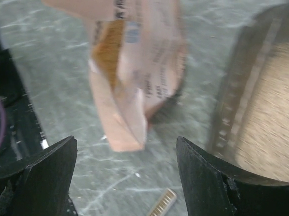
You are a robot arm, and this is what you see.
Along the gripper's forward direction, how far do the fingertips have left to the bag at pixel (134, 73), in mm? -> about 76 mm
